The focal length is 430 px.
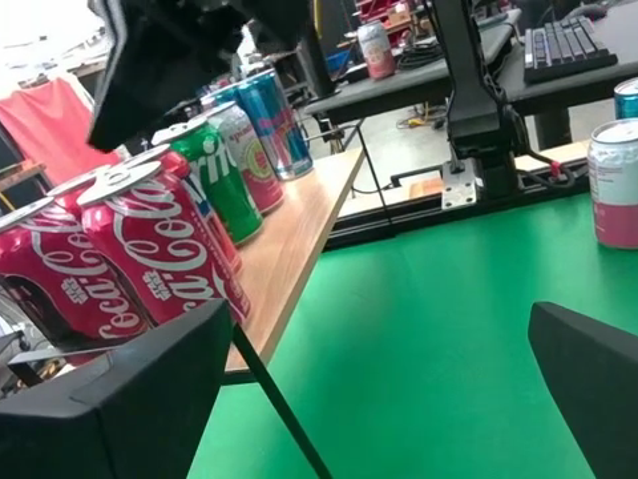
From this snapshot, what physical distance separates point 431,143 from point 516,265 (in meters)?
2.68

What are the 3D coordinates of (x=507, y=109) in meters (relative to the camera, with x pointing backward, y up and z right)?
(-0.534, 0.165, 0.239)

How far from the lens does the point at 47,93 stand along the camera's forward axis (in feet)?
15.27

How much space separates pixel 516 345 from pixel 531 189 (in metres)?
0.28

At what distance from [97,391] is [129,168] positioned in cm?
27.0

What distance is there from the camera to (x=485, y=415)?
0.34 m

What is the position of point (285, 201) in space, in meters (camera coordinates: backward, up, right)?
(-0.504, 0.044, -0.038)

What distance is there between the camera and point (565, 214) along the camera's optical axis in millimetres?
523

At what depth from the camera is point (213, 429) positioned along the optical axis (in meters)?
0.45

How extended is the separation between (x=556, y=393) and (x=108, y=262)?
0.28 m

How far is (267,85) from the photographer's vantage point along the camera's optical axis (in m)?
0.53

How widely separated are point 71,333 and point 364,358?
26.9 centimetres

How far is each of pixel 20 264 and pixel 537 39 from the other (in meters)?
1.12

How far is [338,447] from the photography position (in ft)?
1.21

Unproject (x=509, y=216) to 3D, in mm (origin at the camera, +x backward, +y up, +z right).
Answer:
(-570, 32, 259)

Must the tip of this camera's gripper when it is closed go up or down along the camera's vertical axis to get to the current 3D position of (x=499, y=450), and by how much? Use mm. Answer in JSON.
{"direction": "down", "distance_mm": 136}

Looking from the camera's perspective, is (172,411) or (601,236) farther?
(601,236)

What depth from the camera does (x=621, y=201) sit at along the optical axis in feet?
1.31

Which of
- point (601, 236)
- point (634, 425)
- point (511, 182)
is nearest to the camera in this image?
point (634, 425)

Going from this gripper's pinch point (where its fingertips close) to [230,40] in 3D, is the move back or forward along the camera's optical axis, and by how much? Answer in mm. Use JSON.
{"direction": "forward", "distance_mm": 105}

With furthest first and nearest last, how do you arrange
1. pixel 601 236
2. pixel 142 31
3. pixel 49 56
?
pixel 49 56 → pixel 601 236 → pixel 142 31

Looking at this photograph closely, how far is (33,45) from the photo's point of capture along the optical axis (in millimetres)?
4685

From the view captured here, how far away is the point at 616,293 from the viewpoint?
15.24 inches

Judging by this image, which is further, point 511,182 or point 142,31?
point 511,182

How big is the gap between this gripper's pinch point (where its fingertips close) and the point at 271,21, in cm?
12.3

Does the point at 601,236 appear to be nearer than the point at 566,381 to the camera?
No

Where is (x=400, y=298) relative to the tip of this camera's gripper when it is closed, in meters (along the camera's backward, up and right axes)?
(-0.405, -0.051, 0.083)
